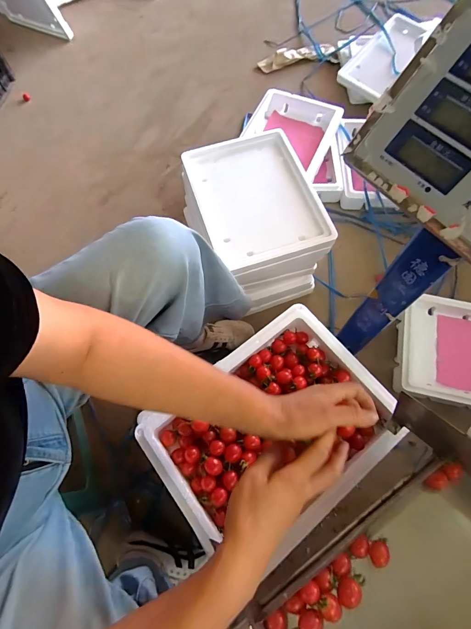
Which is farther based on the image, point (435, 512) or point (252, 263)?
point (435, 512)

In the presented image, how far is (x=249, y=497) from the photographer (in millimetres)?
304

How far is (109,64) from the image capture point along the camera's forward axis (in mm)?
1316

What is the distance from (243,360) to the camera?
0.54m

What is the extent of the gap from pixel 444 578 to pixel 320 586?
481 mm

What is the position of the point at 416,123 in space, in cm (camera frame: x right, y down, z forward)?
(16.3, -17.1, 29.1)

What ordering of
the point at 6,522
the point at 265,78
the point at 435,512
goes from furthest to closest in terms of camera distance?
1. the point at 265,78
2. the point at 435,512
3. the point at 6,522

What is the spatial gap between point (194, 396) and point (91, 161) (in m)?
1.10

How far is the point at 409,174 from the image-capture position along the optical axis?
297 mm

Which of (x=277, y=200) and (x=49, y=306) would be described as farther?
(x=277, y=200)

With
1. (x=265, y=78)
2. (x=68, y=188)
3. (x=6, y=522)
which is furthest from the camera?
(x=265, y=78)

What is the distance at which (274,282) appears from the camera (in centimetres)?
80.6

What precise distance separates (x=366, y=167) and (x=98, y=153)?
1.12 meters

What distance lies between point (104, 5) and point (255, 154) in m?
1.35

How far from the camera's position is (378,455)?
1.532ft

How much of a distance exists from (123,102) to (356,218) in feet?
3.35

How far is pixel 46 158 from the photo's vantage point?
114.7 centimetres

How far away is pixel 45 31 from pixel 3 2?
18.5 cm

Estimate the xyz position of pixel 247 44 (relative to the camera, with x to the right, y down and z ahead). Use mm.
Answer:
(51, -1169, 1404)

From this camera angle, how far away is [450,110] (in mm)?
273

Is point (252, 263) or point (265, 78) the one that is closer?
point (252, 263)

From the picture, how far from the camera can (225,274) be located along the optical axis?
1.806ft

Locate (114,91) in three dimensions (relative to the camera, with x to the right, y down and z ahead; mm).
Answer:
(-481, -880, 1282)
